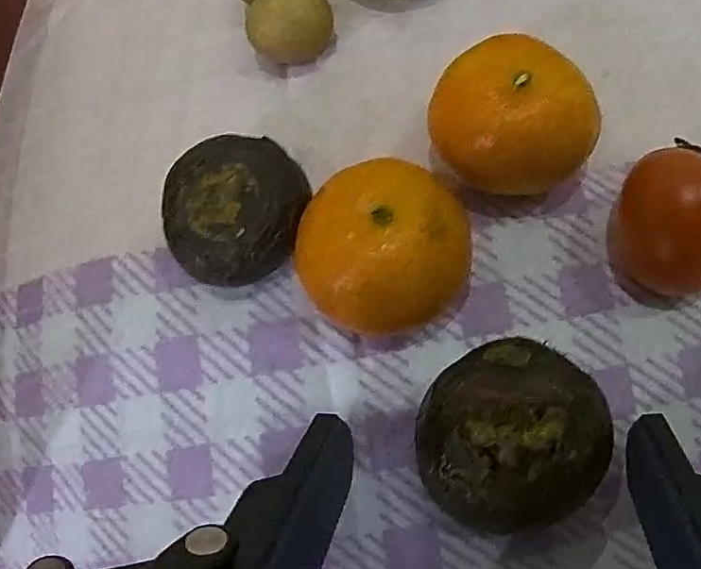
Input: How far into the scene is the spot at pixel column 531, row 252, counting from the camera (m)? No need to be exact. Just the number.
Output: 0.14
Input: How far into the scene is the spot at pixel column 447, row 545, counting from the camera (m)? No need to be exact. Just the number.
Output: 0.12
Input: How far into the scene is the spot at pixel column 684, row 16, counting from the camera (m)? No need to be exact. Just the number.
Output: 0.15
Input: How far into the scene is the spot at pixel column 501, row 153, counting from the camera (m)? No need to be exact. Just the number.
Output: 0.12
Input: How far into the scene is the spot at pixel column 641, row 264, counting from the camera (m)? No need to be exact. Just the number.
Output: 0.12
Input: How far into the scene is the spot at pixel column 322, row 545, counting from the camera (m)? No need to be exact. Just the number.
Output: 0.10
